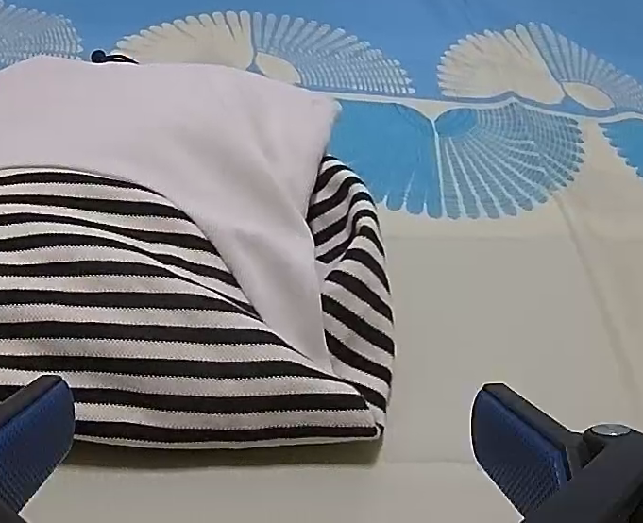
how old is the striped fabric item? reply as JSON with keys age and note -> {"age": null, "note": "can't tell the age from a photo"}
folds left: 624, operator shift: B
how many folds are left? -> 624 folds
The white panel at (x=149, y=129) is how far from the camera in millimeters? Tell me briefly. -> 391 mm from the camera.
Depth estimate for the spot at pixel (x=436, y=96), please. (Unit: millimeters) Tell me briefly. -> Looks like 611 mm.
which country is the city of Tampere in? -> Finland
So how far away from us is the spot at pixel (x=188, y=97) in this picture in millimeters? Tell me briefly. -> Roughly 417 mm.
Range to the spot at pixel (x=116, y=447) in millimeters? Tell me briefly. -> Somewhere near 326 mm.
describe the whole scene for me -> A folded piece of fabric with black and white stripes and a plain pale section lies on a light surface. Behind it is a blue and cream fan-like pattern. Two blue-padded gripper fingers show at the bottom corners.
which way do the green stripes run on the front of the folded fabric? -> The stripes are black and white, not green, and they run roughly horizontally across the front.
